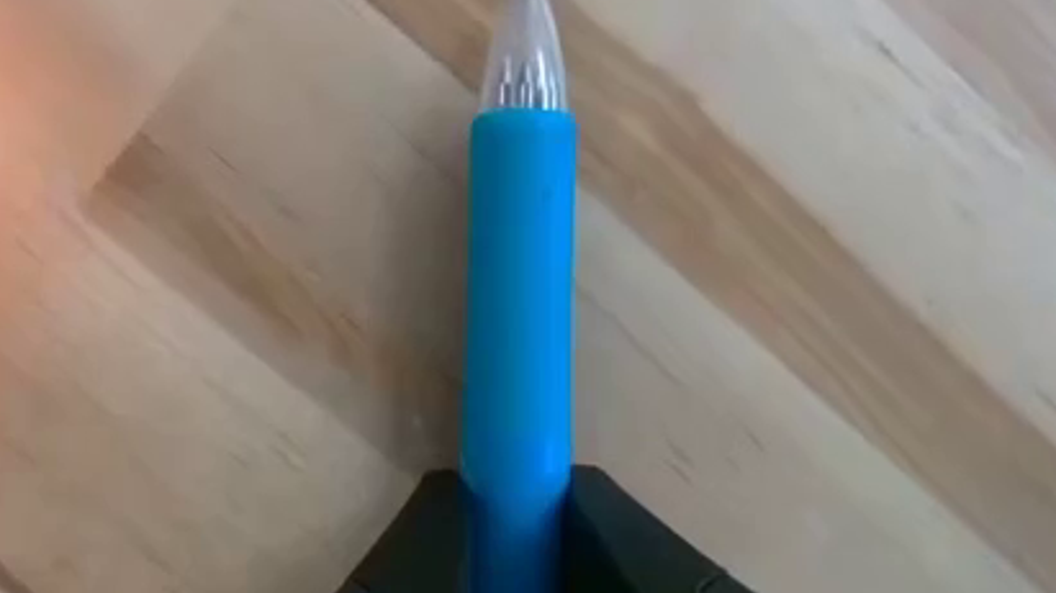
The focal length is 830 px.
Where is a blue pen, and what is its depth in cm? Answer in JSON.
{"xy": [520, 232], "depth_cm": 9.4}
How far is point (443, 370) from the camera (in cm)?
10.8
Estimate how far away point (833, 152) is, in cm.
10.8
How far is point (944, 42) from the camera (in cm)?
10.8
